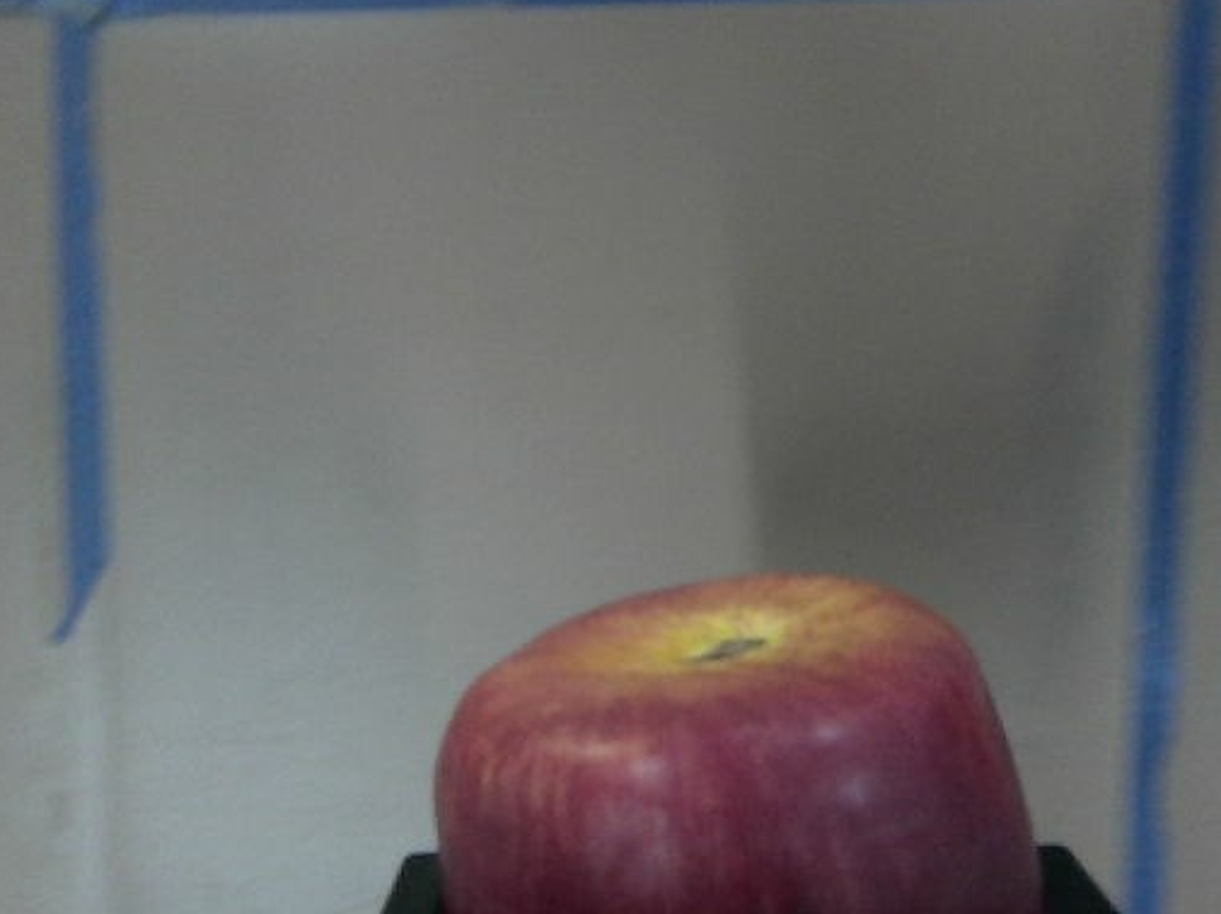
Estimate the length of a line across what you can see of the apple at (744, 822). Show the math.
Actual size ≈ 7.2 cm
Edge pixels: (438, 822), (1028, 822)
Size in the image = 1028 − 438 = 590 px
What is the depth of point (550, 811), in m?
0.13
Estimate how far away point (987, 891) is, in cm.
13.0
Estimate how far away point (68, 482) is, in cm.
25.1
